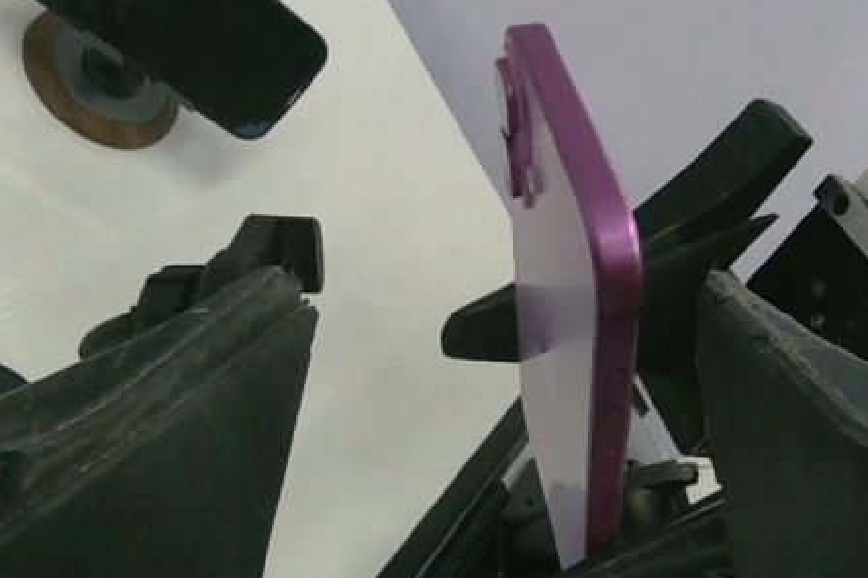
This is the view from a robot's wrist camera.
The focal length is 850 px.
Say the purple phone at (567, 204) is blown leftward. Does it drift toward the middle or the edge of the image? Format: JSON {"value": "the middle"}
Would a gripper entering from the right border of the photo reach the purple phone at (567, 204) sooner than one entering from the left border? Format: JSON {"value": "yes"}
